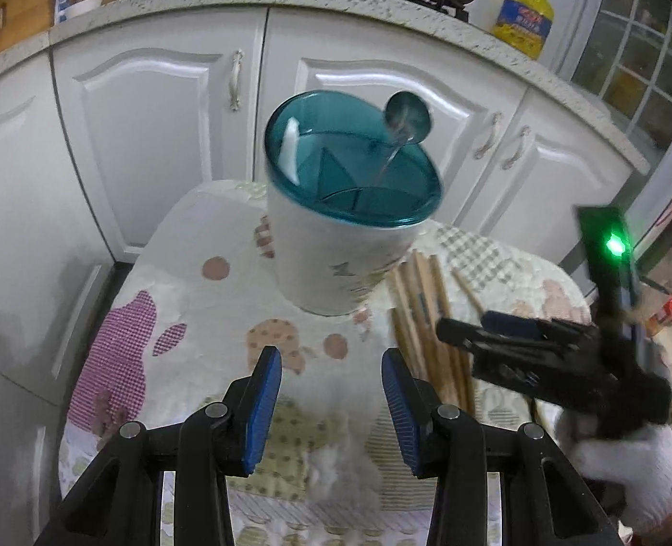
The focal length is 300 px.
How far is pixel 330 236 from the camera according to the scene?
0.16 m

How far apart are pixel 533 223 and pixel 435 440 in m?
0.75

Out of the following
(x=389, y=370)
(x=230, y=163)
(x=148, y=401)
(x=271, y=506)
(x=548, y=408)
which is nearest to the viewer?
(x=389, y=370)

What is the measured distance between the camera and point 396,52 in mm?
352

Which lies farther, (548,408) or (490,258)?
(490,258)

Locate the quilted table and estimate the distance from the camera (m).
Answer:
(190,317), 0.216 m

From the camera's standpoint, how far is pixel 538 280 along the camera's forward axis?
1.111ft

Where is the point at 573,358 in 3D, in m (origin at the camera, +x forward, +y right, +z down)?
(0.116, 0.128, 0.044)

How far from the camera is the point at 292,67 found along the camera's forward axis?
375 mm

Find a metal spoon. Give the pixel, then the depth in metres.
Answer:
(406,115), 0.188 metres

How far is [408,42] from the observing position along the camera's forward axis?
1.100 ft

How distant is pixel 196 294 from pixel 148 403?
10.0 cm

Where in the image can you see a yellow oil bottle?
[524, 19]

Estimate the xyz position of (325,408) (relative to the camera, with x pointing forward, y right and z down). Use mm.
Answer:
(194, -7, 96)

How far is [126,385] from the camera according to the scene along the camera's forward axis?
0.17 metres

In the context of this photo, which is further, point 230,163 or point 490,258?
point 230,163

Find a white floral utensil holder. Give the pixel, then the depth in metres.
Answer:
(339, 254), 0.174 metres

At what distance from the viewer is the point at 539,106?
386mm

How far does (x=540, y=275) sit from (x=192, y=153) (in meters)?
0.62

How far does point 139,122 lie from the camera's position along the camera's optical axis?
41.2cm

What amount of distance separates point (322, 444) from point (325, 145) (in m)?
0.22
